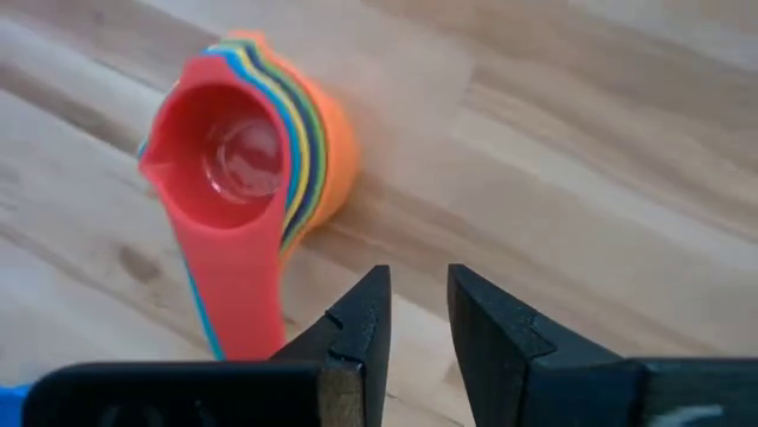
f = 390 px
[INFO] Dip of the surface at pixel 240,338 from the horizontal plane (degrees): 11 deg
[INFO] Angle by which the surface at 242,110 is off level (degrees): 48 deg
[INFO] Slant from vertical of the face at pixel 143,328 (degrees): 90 deg
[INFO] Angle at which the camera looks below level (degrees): 74 deg
